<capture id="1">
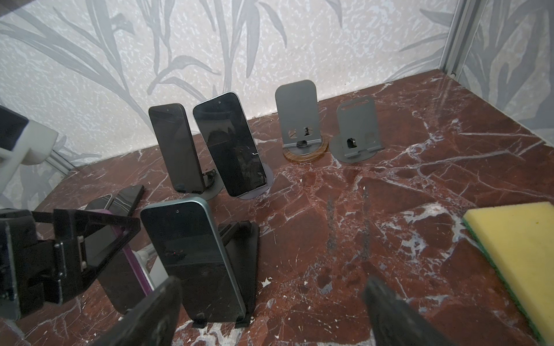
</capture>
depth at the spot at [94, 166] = 63.3 centimeters
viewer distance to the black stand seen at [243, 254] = 28.3 centimeters
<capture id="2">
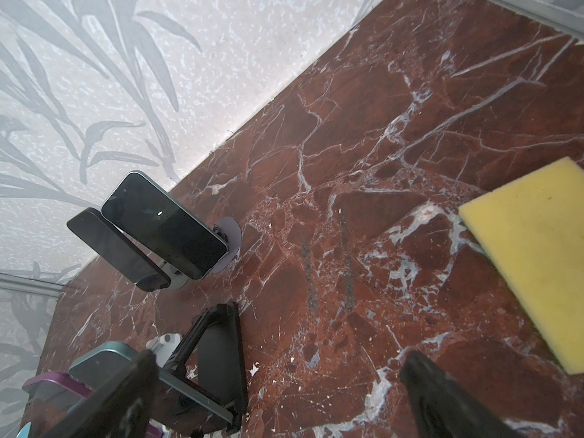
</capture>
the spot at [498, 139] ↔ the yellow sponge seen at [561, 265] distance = 11.7 centimeters
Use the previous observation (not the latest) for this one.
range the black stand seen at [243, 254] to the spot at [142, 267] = 12.3 centimeters
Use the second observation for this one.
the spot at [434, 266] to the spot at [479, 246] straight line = 3.6 centimeters
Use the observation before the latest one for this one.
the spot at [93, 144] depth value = 65.2 centimeters
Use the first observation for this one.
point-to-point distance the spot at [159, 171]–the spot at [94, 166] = 31.4 centimeters
